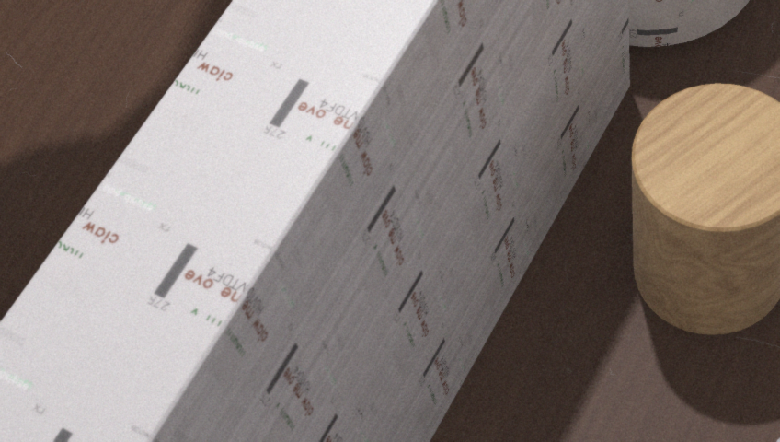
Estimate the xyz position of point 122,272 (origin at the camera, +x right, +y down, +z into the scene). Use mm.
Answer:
(-62, 12, 307)

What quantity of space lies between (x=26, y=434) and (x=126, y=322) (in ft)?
0.108

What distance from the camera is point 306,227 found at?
314 mm

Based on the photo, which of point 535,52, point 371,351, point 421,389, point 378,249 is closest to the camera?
point 378,249

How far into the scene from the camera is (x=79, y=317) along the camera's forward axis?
0.995ft

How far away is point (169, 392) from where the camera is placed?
290 mm

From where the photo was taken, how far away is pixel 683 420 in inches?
18.04

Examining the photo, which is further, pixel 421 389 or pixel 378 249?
pixel 421 389

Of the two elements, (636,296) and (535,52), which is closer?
(535,52)

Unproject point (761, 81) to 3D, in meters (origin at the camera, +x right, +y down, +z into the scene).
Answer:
(0.147, -0.055, 0.519)

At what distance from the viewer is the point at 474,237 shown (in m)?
0.427

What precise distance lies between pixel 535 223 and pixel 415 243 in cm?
11.1

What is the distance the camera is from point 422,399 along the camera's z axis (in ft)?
1.455

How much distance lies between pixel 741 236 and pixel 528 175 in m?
0.080

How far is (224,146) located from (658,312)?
8.42 inches

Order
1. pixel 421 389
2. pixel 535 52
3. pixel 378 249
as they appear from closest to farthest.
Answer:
pixel 378 249 → pixel 535 52 → pixel 421 389

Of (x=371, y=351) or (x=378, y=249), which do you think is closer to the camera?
(x=378, y=249)

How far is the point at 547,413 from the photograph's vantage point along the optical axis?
1.534ft

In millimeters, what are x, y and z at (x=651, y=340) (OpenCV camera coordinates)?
(94, 43, 474)

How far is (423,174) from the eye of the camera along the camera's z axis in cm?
36.7

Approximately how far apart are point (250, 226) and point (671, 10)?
0.259 meters

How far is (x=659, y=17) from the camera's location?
0.512m

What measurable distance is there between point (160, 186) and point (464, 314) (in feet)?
0.522
